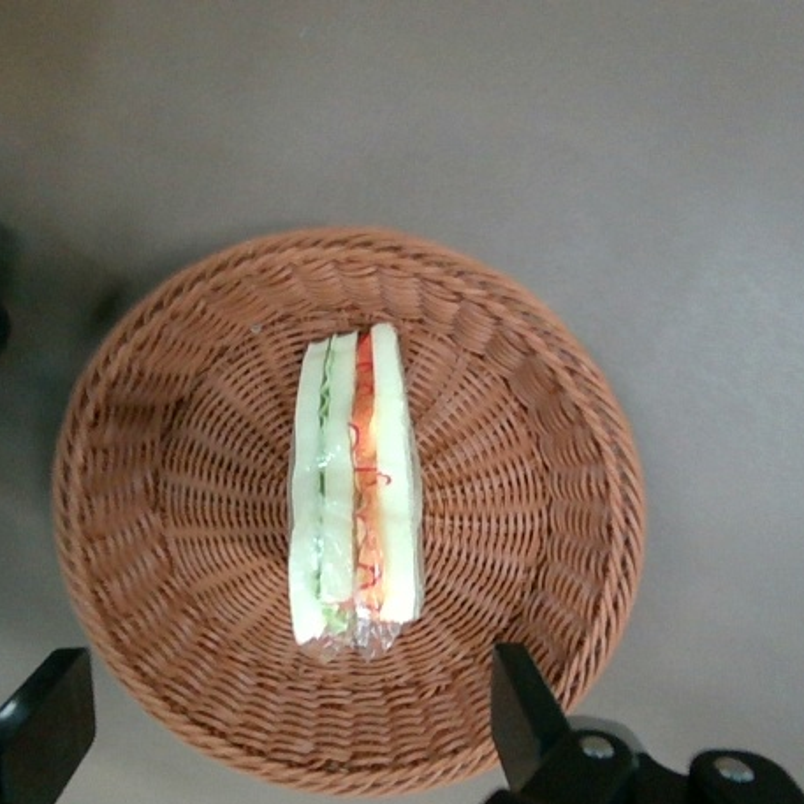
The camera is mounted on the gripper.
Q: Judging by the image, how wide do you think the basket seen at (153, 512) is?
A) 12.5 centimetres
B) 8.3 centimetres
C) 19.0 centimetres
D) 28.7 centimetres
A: D
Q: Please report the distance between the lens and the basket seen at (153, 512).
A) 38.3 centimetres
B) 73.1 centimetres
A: A
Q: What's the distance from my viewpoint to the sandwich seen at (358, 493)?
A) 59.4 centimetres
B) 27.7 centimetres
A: B
